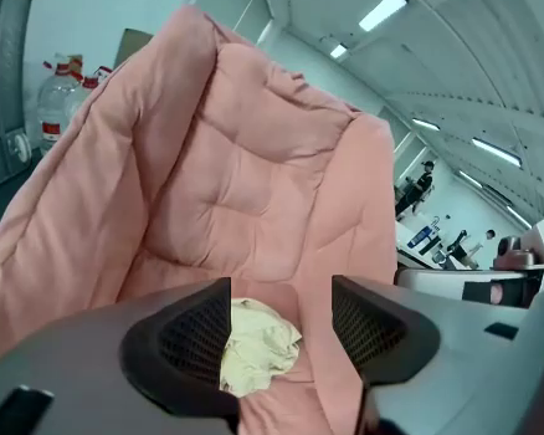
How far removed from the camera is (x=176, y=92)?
0.894 feet

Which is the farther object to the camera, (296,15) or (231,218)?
(296,15)

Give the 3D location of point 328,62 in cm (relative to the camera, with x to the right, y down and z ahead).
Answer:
(149.3, -406.3, 381.0)

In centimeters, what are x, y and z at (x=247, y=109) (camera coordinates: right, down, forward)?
(-5.5, -23.0, 36.0)

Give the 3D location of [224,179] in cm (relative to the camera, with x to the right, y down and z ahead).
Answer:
(-10.8, -8.3, 40.8)

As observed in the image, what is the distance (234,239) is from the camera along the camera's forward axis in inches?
17.21

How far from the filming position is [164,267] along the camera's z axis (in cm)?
35.9

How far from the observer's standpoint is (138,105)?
228mm

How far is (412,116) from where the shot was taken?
385.0 cm

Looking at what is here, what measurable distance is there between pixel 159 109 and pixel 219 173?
0.583 feet

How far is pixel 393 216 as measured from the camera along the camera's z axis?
15.84 inches

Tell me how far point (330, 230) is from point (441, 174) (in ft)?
19.125

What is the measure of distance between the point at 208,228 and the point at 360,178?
38.1 cm

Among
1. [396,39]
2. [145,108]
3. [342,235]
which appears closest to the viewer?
[145,108]

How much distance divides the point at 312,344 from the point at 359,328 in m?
0.343

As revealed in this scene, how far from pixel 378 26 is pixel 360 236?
11.393 ft

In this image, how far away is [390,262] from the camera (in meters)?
0.371

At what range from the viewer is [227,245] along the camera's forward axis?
0.432 m

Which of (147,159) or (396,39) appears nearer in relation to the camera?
(147,159)

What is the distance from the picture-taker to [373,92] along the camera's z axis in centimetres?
399.7

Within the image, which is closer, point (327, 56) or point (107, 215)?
point (107, 215)

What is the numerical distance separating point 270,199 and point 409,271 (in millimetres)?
349

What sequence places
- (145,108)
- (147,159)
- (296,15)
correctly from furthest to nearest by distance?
(296,15) → (147,159) → (145,108)
